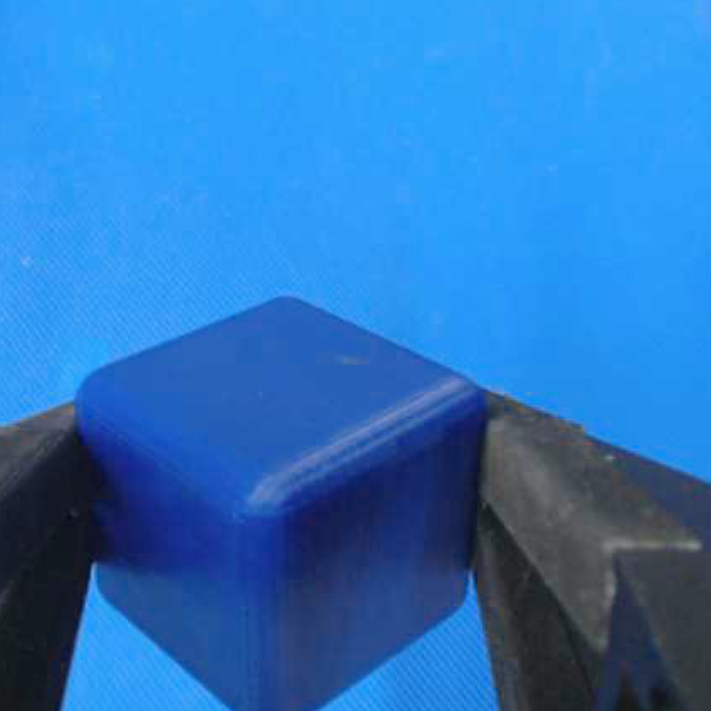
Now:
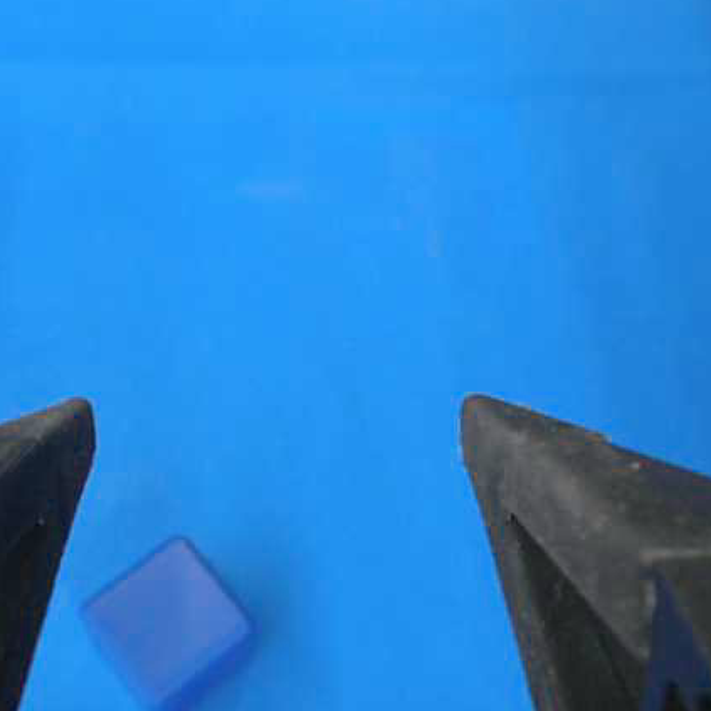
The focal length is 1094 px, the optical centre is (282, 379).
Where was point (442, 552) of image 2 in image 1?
hidden
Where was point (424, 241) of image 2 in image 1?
[688, 17]
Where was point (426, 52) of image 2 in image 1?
out of view
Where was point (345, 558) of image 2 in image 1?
hidden
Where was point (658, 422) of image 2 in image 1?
out of view
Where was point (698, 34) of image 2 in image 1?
out of view
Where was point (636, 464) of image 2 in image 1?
on the gripper
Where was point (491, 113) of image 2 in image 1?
out of view
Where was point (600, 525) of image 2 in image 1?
on the gripper
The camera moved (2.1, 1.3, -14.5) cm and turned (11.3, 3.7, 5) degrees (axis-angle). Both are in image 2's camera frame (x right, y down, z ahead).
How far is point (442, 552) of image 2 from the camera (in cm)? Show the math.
In image 1: hidden, so can't triangulate
Depth ≈ 38.2 cm
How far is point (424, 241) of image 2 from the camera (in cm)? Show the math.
In image 1: (688, 17)
Lens distortion: small
With the camera's turn undone = (688, 17) rotated by (-11.3, -3.7, -5) degrees = (571, 221)
Disparity in x = 571 - 424 = 147 px
Pixels from centre = 571 - 282 = 289 px
Depth = (focal length * move right - pixels from centre * move ahead) / disparity = (1094 * 2.1 - 289 * (-14.5)) / 147 = (2297.4 - (-4190.5)) / 147 = 6487.9 / 147 = 44.1 cm
